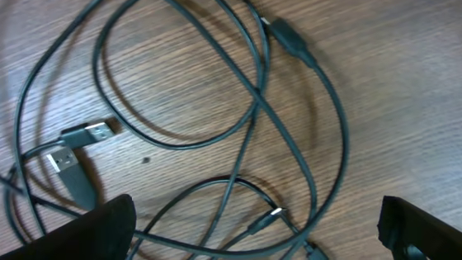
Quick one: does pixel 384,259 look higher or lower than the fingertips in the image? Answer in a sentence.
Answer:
In the image, pixel 384,259 appears lower than the fingertips.
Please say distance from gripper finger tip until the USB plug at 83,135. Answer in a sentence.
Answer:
That's about 0.135 m.
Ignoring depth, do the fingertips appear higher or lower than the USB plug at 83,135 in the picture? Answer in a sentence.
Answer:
In the picture, the fingertips appear lower than the USB plug at 83,135.
